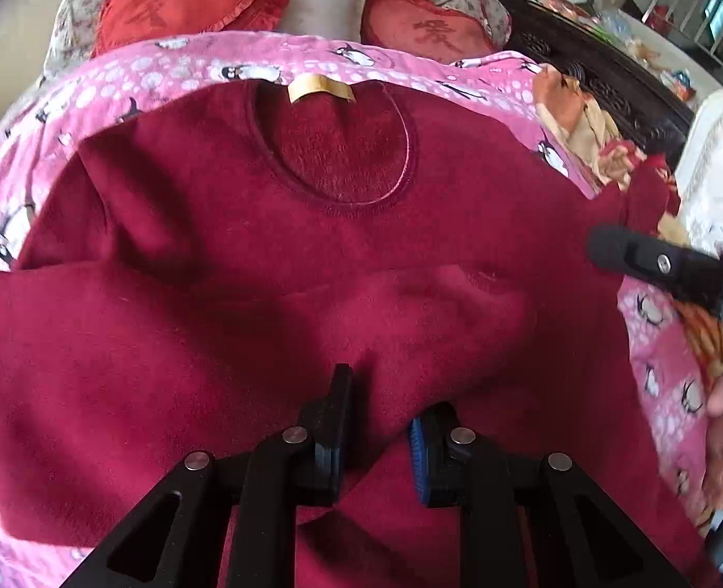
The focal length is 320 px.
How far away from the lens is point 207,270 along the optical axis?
147mm

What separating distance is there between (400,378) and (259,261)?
9.4 centimetres

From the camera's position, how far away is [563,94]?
0.35 meters

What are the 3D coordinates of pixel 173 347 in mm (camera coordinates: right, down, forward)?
(-73, 20, 108)

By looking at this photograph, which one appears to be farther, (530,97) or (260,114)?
(530,97)

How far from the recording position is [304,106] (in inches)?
7.13

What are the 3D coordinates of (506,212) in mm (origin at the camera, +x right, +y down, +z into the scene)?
(96, -55, 194)

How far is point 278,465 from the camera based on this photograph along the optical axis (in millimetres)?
66

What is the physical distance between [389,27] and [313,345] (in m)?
0.78

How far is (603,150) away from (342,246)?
1.689ft

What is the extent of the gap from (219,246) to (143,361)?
7.1 centimetres

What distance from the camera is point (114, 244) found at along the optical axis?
12.6cm

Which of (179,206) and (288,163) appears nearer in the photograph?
(179,206)

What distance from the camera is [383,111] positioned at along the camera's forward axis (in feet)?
0.65

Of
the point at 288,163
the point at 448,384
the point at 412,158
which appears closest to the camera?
the point at 448,384

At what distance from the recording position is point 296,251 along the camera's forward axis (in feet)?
0.52

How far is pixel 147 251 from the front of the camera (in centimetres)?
13.6
